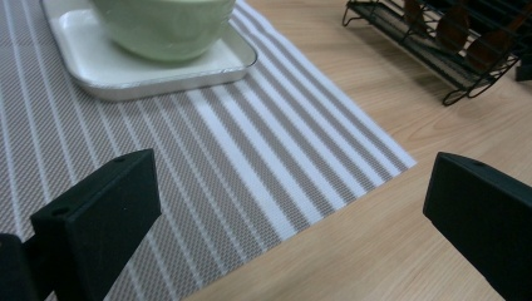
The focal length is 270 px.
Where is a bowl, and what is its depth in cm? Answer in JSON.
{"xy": [164, 24], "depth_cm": 18.8}
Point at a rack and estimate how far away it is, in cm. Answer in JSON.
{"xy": [452, 50], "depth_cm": 33.9}
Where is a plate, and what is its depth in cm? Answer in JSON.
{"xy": [126, 72], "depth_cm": 21.8}
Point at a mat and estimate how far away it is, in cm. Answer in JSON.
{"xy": [251, 156], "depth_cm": 19.5}
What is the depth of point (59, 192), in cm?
14.4
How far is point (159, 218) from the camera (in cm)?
14.9
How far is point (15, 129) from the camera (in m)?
0.164
